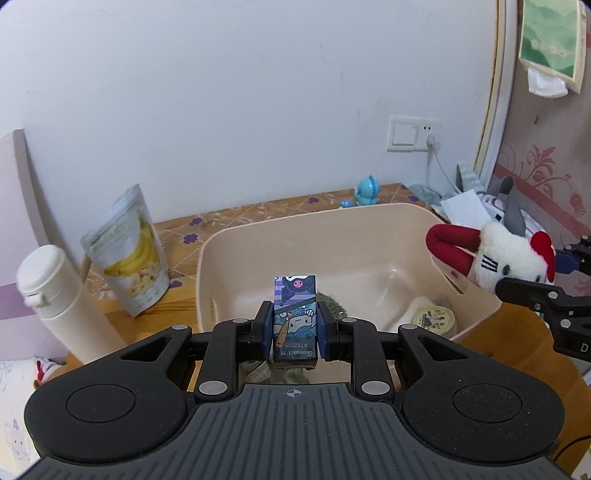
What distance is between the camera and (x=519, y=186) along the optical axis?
2.014 feet

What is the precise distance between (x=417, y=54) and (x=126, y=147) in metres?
0.646

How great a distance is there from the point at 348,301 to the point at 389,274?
0.284ft

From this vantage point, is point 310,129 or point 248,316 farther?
point 310,129

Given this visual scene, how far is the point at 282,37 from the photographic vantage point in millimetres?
395

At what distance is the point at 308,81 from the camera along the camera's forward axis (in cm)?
46.3

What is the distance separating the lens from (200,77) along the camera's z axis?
39.7 cm

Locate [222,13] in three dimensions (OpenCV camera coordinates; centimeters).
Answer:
(-12.1, -38.7, 33.6)

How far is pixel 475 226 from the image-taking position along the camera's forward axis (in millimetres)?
394

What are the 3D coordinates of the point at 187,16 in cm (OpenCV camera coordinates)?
(-17.8, -37.7, 31.9)

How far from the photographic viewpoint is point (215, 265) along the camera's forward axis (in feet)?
1.018

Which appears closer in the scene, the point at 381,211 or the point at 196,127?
the point at 381,211

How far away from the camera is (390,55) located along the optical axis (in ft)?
1.532

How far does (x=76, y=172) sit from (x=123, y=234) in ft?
0.851

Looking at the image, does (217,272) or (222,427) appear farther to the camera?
(217,272)

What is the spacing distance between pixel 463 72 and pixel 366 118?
34.7cm

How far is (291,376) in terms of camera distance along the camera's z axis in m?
0.259
